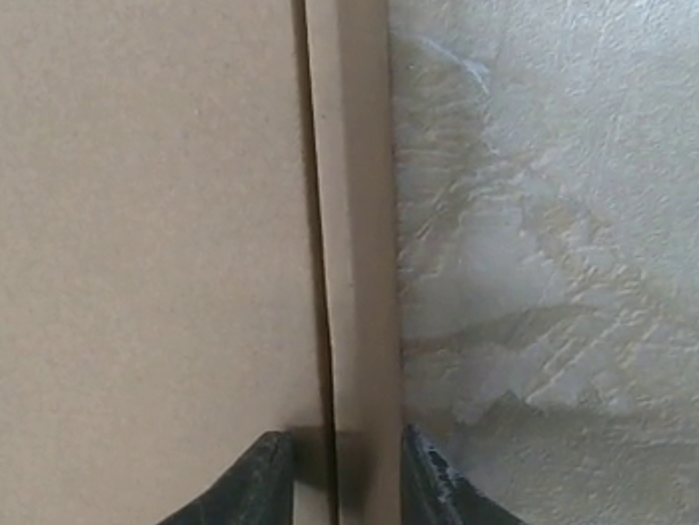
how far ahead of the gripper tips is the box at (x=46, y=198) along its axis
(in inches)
About 1.5 in
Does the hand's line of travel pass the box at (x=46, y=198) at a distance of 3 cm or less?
Nope
